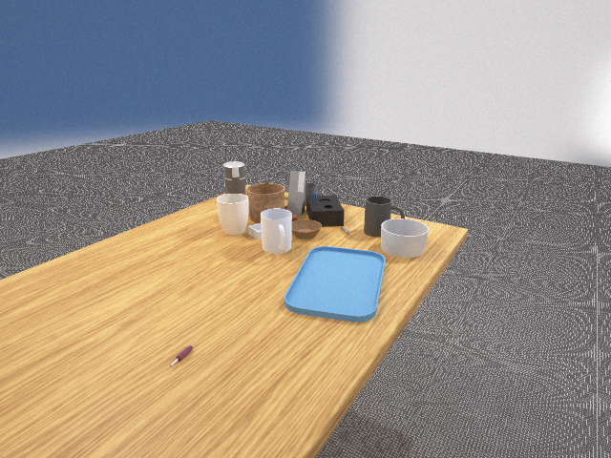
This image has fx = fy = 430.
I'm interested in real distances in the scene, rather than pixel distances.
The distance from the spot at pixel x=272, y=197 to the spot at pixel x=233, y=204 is 13 cm.
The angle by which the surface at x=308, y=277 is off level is 0 degrees.
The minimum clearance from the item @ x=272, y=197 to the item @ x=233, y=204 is 3 cm.
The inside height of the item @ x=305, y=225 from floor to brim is 2 cm.
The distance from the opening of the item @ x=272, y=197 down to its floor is 9 cm.
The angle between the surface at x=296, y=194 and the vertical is 20 degrees.
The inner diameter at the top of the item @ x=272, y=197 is 10 cm.
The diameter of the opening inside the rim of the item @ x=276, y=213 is 7 cm.
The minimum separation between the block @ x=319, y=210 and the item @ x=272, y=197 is 7 cm.
